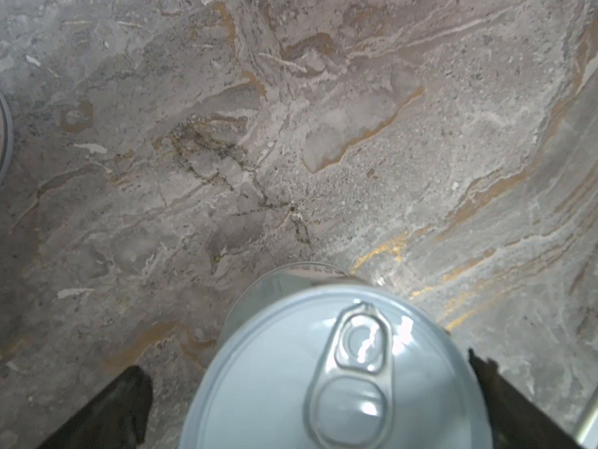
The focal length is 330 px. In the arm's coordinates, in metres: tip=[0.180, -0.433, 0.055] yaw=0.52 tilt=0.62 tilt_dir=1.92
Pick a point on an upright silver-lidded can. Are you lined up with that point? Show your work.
Upright silver-lidded can: pixel (336, 396)
Spot straight below the gripper: (301, 382)
Gap right in the image ≈ 0.006 m
Gap up in the image ≈ 0.004 m
Image right, in the arm's axes = (cos(yaw), sin(yaw)) = (cos(0.52), sin(0.52)) = (0.868, 0.497)
Image up, in the arm's axes = (-sin(yaw), cos(yaw)) = (-0.497, 0.868)
Move = gap right × image right + gap up × image up = 0.006 × (0.868, 0.497) + 0.004 × (-0.497, 0.868) = (0.003, 0.006) m
New position = tip + move = (0.180, -0.433) + (0.003, 0.006) = (0.183, -0.427) m
Length of the move = √(0.003² + 0.006²) = 0.007 m
Lined up (within 0.02 m)? 0.007 < 0.02, so yes
